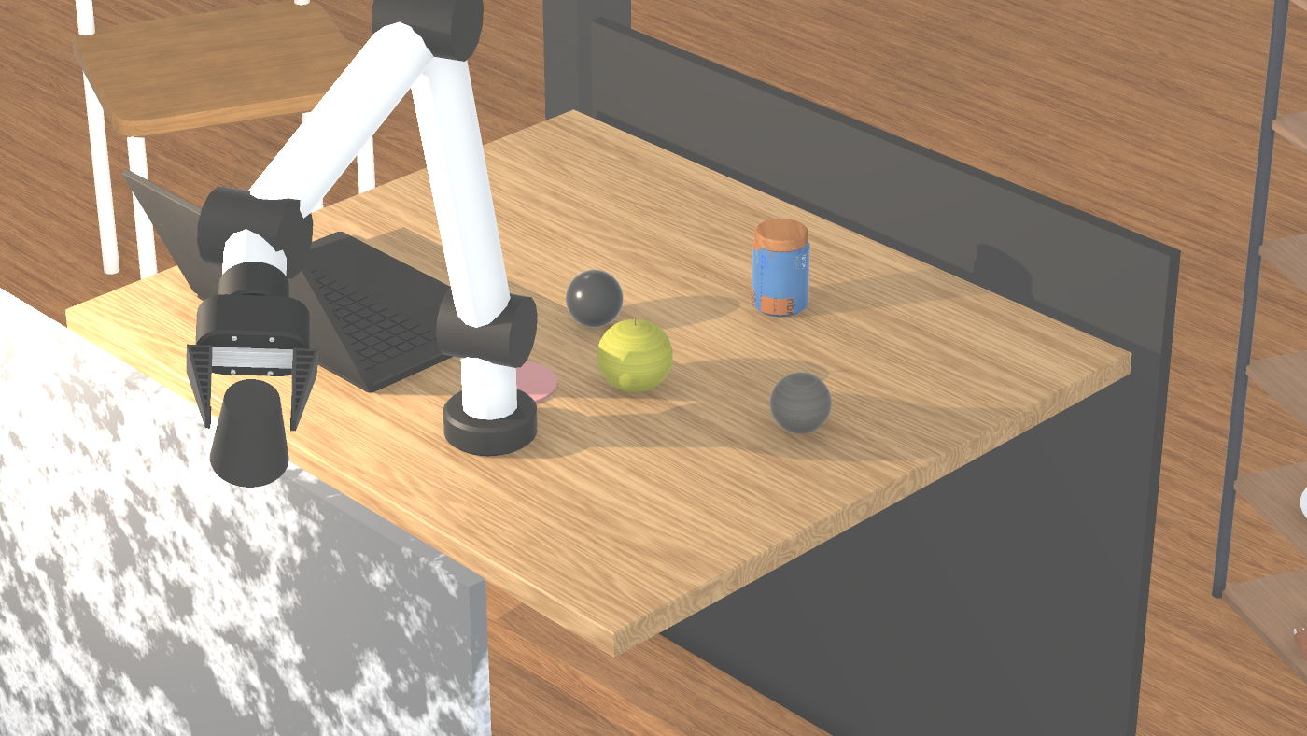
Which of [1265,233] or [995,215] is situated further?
[1265,233]

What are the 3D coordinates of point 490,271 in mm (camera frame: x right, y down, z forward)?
(-169, -100, 3071)

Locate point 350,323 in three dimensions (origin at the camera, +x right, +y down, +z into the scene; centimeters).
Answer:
(-34.9, -5.1, 341.7)

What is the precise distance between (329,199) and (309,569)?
2.740 meters

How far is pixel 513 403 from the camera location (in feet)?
10.465

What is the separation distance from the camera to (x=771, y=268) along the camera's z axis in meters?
3.417

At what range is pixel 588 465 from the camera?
10.377 feet

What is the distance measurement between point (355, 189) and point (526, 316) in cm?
252.0

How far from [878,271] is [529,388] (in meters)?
0.497

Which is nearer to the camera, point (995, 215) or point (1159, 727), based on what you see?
point (995, 215)

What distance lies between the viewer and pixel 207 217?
110.60 inches

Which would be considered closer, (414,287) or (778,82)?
(414,287)

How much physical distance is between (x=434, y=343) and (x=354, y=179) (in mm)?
2316

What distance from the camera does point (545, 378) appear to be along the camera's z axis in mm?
3319

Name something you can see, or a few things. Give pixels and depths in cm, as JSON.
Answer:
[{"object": "jar", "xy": [780, 267], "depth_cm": 341.4}]

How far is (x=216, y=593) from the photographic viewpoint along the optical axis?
3.050 m

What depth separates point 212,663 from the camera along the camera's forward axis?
122.40 inches

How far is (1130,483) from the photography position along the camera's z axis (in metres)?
3.511
